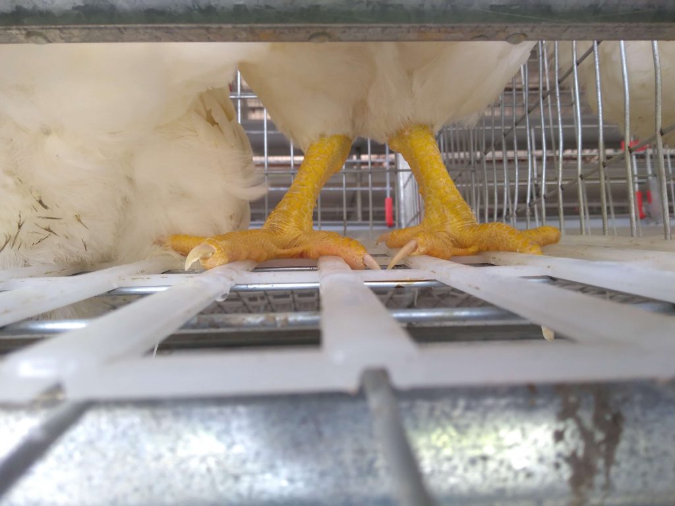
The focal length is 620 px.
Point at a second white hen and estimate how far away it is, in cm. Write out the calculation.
Pixel: (383, 115)
Endpoints: (188, 258), (531, 48)
Size in the image = √((531 − 188)² + (258 − 48)²) = 402 px
True size ≈ 16.5 cm
Distance from the camera = focal length × true size ÷ size in the image = 620 × 16.5 ÷ 402 = 25.4 cm
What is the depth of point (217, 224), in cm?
26.7
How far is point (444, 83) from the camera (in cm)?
25.5
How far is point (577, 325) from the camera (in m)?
0.117
